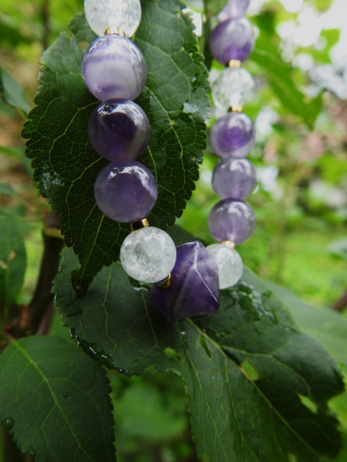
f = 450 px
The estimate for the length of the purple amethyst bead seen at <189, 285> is 13 millimeters.
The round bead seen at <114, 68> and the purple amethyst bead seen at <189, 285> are 35 millimeters apart.
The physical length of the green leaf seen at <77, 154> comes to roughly 47 millimeters.
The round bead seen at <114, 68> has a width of 10 millimeters.
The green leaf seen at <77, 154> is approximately 27 millimeters in width.
